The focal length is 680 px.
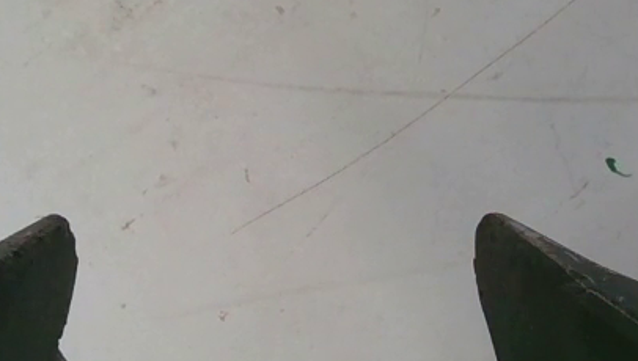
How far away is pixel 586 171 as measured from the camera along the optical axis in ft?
0.993

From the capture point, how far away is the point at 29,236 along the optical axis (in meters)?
0.124

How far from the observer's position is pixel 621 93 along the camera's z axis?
0.303 meters

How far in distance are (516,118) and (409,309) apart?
0.096 meters

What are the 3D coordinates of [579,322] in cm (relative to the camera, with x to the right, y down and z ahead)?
(3.7, 2.0, 10.1)

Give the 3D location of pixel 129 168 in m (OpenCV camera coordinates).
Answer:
(-0.086, -0.005, 0.302)

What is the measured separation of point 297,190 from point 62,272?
0.551ft

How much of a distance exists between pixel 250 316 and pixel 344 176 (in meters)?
0.075

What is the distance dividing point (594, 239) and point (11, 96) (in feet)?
0.881

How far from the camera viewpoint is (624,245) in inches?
11.90

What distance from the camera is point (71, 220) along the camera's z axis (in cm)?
30.1

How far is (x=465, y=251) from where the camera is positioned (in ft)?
0.991

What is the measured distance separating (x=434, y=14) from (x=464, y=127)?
0.052 metres

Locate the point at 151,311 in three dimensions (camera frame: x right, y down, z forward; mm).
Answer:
(-75, 58, 301)

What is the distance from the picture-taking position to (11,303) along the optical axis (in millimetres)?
113

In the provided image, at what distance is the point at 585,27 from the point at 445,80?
6.6 centimetres

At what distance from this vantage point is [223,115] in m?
0.302

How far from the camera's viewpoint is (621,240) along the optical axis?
30.2cm
